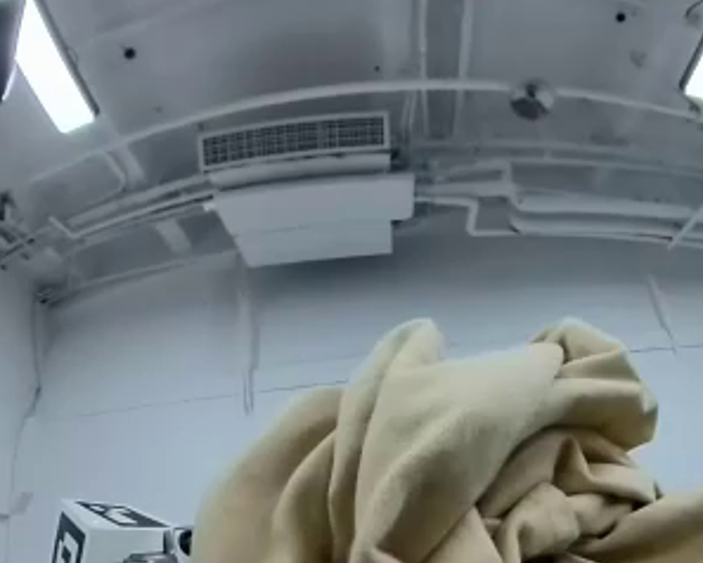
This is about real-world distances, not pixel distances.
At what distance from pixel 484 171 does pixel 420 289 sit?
76.7 cm

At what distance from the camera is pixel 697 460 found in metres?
1.19

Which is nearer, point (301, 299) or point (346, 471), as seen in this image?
point (346, 471)

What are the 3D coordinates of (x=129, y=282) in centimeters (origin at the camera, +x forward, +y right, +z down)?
(251.5, -156.6, -5.9)

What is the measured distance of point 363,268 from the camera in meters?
2.32

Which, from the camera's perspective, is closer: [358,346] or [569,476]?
[569,476]

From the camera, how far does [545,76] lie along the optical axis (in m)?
1.95

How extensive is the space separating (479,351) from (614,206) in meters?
1.09

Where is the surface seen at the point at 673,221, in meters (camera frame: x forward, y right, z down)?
(1.692, 1.892, -0.510)

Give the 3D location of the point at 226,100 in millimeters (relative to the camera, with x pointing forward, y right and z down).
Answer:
(2053, -715, -1019)

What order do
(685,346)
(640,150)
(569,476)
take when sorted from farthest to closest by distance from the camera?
(640,150) → (685,346) → (569,476)

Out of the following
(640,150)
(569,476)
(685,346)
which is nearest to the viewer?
(569,476)

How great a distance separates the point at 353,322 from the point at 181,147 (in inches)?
56.96

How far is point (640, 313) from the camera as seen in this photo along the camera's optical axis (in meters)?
1.83

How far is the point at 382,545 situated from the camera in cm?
7.2

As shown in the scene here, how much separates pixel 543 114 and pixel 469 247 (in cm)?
106.5

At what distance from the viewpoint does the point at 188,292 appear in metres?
2.42

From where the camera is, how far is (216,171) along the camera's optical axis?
1750 millimetres

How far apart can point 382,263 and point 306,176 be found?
0.76 meters

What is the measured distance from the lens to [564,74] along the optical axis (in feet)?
6.26

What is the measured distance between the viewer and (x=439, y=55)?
1.82m

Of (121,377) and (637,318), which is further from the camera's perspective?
(121,377)

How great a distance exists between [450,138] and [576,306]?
4.094 feet
